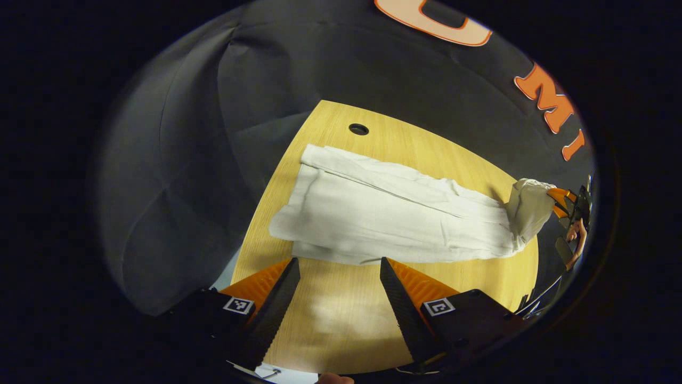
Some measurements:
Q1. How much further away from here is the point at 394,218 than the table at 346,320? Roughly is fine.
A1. About 101 mm.

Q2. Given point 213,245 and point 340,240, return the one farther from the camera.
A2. Point 213,245.

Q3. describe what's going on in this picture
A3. a fisheye view shows a long piece of pale fabric laid out on a light wooden table, with a pair of black and orange gripper jaws in the foreground. another orange and black gripper is at the right end of the fabric. behind the table is a dark backdrop with big orange letters on it.

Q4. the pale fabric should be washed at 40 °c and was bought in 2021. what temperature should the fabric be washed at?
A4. 40 °c

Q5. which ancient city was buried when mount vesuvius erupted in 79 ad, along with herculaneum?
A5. pompeii

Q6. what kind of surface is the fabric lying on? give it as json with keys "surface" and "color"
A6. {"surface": "wooden table", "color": "light brown"}

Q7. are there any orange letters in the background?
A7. yes, there are some orange letters on the dark backdrop.

